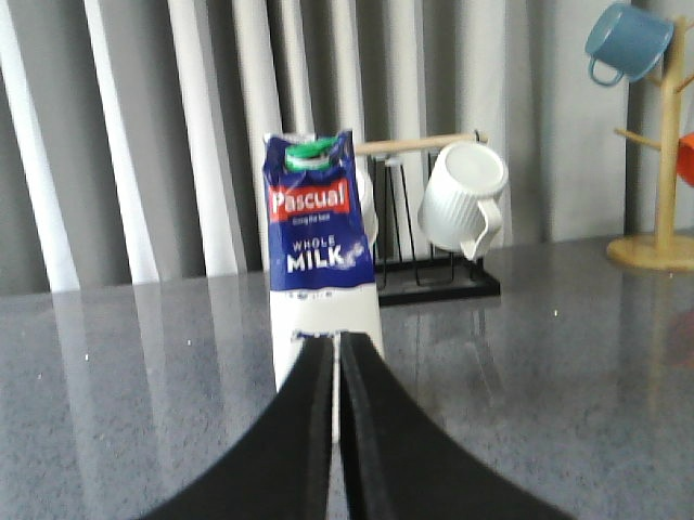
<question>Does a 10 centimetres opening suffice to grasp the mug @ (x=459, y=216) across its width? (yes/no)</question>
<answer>yes</answer>
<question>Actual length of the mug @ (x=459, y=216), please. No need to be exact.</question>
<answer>12 centimetres</answer>
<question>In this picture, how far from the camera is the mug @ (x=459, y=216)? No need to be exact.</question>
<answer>56 centimetres</answer>
